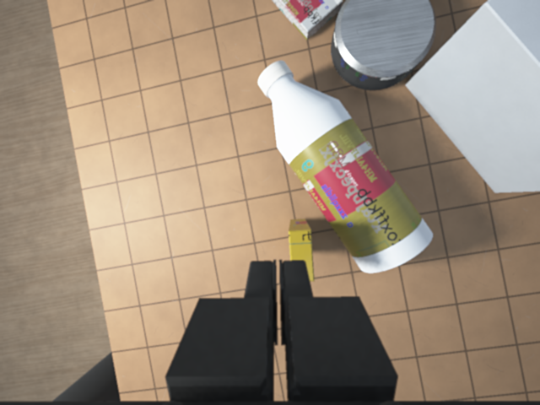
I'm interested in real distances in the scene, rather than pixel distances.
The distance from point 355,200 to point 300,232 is 5.6 centimetres.
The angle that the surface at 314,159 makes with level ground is 31°.
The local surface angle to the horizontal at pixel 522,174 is 90°.
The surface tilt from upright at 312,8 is 90°.
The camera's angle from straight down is 6°.
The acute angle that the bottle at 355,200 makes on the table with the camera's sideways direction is 56°.
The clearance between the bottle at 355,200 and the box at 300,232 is 1.6 centimetres.
